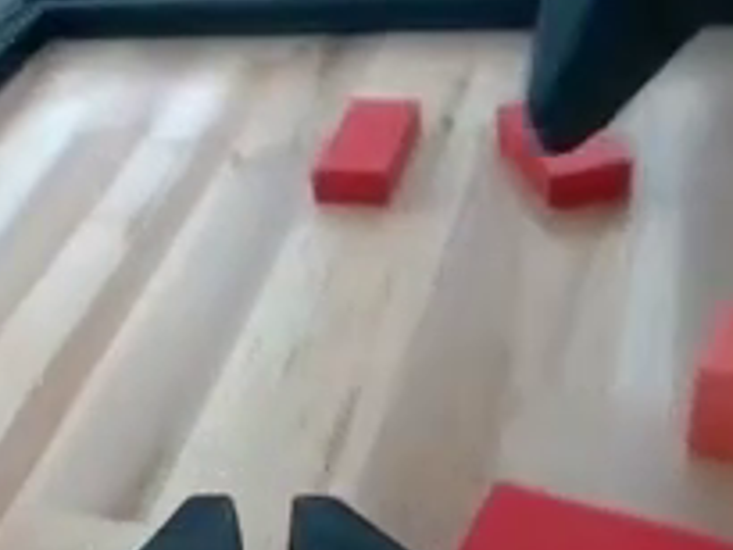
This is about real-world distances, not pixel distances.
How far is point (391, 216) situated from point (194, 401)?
0.390 ft

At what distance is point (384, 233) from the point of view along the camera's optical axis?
17.08 inches

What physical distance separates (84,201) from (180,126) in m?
0.069

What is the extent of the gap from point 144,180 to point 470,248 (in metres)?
0.146

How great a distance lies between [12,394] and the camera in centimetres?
37.2

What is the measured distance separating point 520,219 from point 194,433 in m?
0.152

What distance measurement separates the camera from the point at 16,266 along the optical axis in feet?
1.429

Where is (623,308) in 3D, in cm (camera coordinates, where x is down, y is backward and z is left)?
(1.2, -38.6, -7.9)

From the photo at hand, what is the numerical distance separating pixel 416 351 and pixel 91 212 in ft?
0.536

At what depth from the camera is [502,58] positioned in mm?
544

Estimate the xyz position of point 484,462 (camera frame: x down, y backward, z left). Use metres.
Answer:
(0.053, -0.332, -0.032)

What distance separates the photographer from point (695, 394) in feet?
1.053

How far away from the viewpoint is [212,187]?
47.3 cm

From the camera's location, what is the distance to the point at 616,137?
48.0cm

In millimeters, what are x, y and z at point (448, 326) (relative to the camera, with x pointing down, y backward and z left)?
(17, -385, -25)

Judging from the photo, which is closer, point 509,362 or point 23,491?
point 23,491

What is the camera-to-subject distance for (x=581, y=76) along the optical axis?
19.0 centimetres

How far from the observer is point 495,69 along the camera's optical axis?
0.538 metres

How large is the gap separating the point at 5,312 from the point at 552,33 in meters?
0.278
